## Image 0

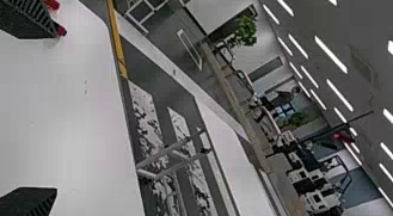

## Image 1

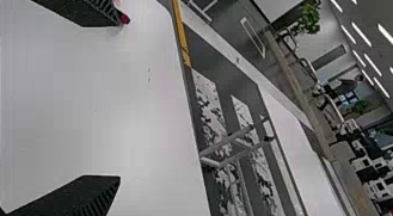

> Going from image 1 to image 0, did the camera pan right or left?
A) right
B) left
A
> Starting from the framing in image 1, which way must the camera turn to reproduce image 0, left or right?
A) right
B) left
A
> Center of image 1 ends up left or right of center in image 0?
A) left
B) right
A
